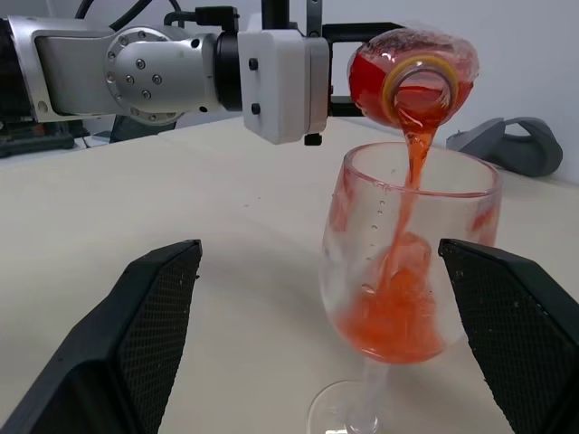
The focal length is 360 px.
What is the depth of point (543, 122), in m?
0.57
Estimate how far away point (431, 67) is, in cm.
14.3
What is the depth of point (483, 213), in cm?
14.7
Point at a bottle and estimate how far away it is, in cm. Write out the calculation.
Location: (411, 79)
Endpoints: (350, 61), (467, 95)
Apparent span = sqrt((467 - 350)^2 + (95 - 61)^2) = 122 px
Real span ≈ 5.2 cm
Distance from the camera = focal length * real span / apparent span = 360 * 5.2 / 122 = 15.3 cm
